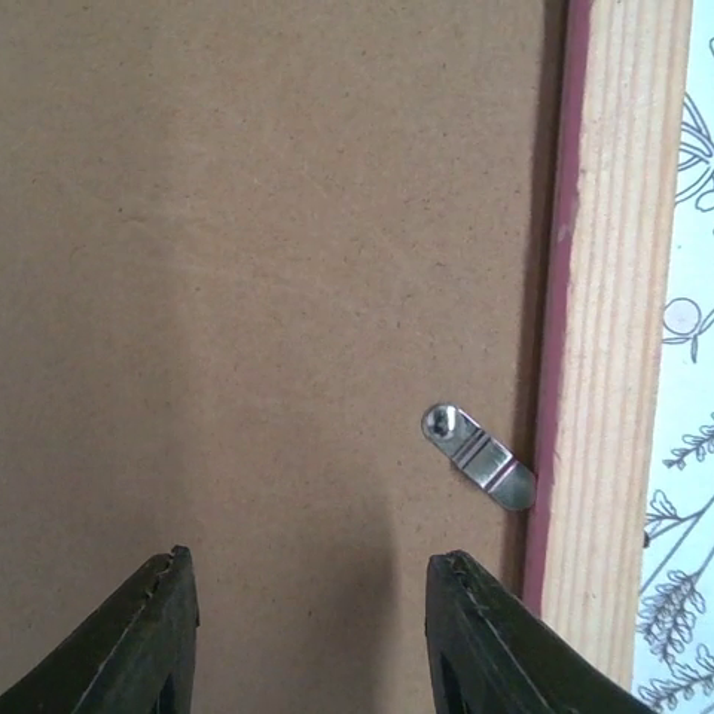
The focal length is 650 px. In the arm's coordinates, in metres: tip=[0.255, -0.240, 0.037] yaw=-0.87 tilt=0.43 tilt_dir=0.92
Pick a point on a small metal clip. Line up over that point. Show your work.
Small metal clip: pixel (478, 458)
Going straight down, the gripper lands at: (321, 543)
Error right in the picture ≈ 0.028 m
Error up in the picture ≈ 0.016 m
Picture right, in the arm's axes = (cos(yaw), sin(yaw)) = (cos(-0.87), sin(-0.87)) = (0.645, -0.764)
Picture up, in the arm's axes = (-sin(yaw), cos(yaw)) = (0.764, 0.645)
Move = error right · picture right + error up · picture up = 0.028 · (0.645, -0.764) + 0.016 · (0.764, 0.645) = (0.030, -0.011) m
Target = tip + move = (0.255, -0.240) + (0.030, -0.011) = (0.285, -0.251) m
Length of the move = √(0.030² + (-0.011)²) = 0.032 m
Lined up before the move (within 0.02 m)? 0.032 ≥ 0.02, so no
